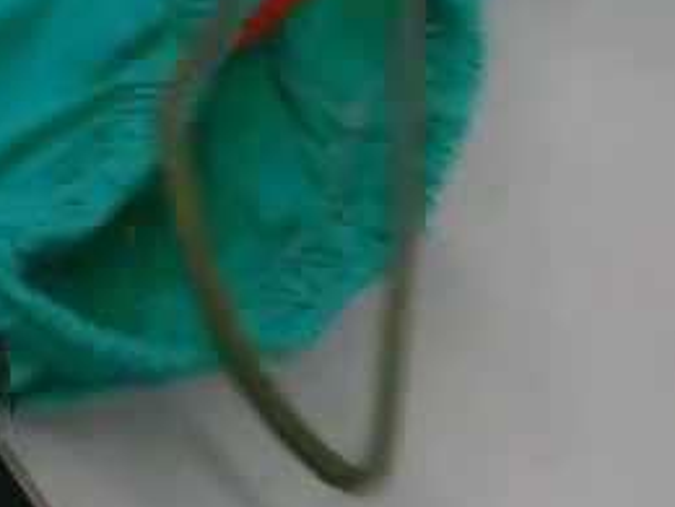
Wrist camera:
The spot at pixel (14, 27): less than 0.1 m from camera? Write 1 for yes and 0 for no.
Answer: 0
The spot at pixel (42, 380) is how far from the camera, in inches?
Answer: 7.5 in.
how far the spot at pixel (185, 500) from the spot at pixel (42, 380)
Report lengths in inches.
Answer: 1.4 in.
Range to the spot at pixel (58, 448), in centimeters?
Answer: 18.8 cm.
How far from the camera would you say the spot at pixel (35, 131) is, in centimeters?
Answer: 19.6 cm.
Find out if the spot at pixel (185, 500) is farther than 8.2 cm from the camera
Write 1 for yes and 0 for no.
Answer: 1
